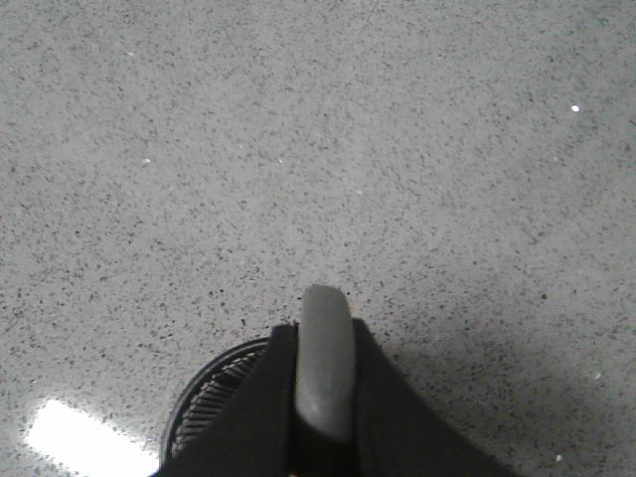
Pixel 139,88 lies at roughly 0.365 meters from the camera.
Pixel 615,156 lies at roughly 0.331 meters from the camera.
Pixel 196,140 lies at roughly 0.346 meters from the camera.
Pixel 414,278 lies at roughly 0.304 meters from the camera.
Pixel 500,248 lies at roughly 0.309 meters from the camera.
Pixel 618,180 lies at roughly 0.325 meters from the camera.
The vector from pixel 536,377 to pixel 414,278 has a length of 0.087 meters.
